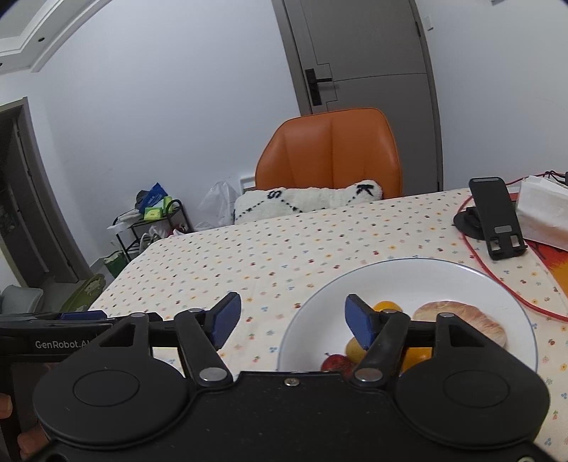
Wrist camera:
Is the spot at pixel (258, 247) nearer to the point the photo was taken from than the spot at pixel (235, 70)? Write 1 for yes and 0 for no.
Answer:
1
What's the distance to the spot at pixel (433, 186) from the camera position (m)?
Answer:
1.64
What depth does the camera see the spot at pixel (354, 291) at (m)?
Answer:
0.25
